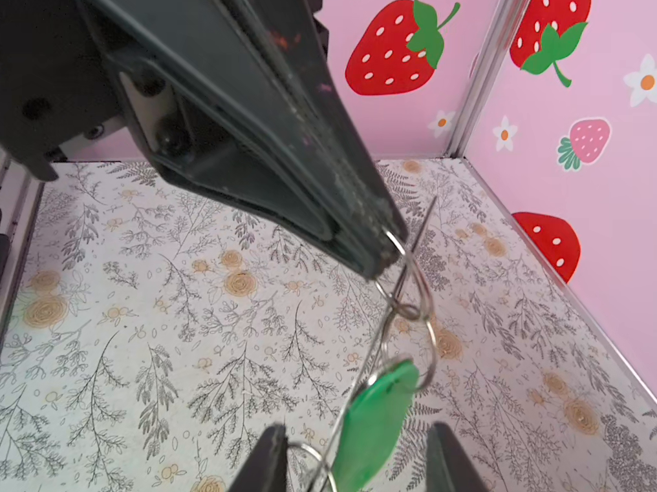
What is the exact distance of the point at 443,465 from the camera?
0.081 m

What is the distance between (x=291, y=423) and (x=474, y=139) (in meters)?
0.652

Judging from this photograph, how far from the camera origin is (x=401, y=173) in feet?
2.591

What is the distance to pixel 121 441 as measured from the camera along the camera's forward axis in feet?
1.378

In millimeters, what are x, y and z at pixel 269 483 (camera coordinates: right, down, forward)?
(-10, 39, 81)

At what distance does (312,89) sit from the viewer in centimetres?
9.0

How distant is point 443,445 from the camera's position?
3.44 inches

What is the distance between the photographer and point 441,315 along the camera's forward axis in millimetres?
581

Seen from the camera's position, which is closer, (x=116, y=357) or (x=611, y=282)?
(x=116, y=357)

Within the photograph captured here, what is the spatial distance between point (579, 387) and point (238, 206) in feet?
1.850

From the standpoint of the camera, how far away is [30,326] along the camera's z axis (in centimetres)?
47.7

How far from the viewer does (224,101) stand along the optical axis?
86mm

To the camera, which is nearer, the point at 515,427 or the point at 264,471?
the point at 264,471

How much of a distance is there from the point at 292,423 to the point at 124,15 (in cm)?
42.5

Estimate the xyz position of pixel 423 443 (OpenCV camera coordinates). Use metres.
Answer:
(0.100, 0.189, 0.462)

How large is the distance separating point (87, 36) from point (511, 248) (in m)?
0.703

